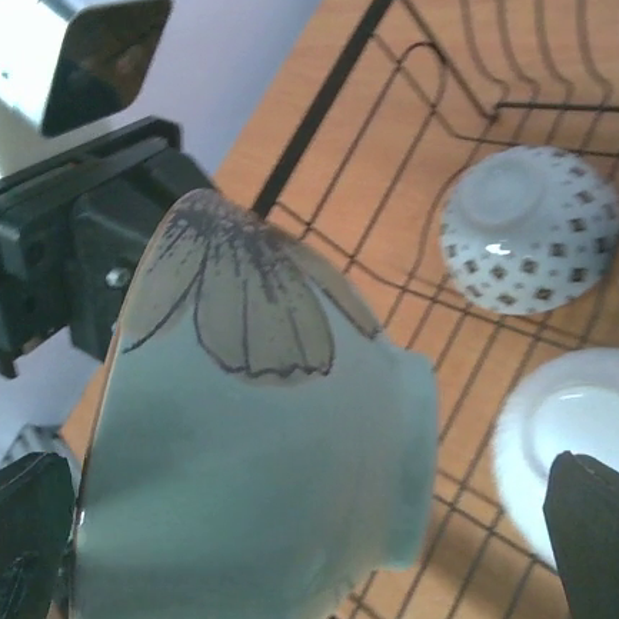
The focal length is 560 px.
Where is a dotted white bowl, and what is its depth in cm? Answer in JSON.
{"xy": [531, 226], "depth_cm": 32.7}
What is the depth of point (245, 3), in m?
0.714
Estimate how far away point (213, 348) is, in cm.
9.8
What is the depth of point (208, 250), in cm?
10.9
